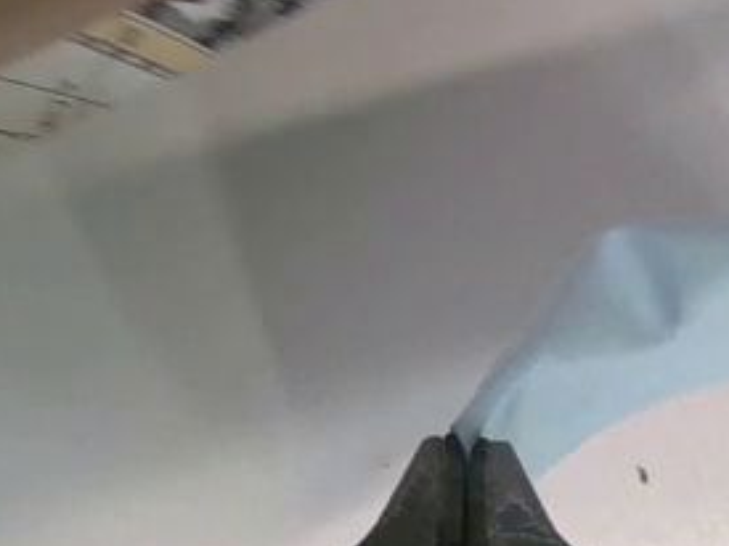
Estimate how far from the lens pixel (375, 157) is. 0.232 m
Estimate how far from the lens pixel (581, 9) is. 0.242 m
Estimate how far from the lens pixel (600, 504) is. 0.236 m
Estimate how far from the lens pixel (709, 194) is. 0.244 m
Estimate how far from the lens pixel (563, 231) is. 0.238 m
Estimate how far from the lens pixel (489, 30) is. 0.238 m
